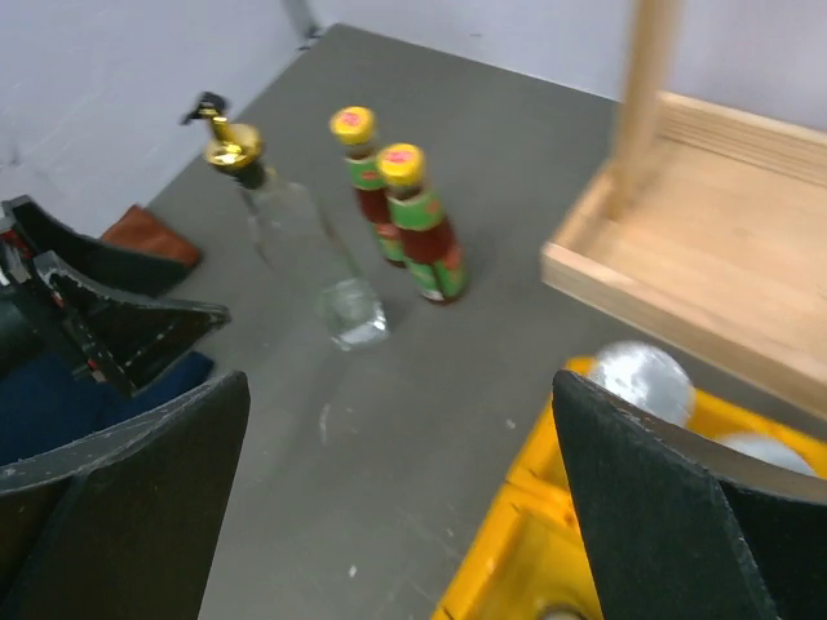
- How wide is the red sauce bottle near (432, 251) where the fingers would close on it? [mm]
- 41 millimeters
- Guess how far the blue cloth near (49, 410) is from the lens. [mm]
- 509 millimeters
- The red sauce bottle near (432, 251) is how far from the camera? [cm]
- 44 centimeters
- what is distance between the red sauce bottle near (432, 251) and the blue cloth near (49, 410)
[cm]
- 42 centimeters
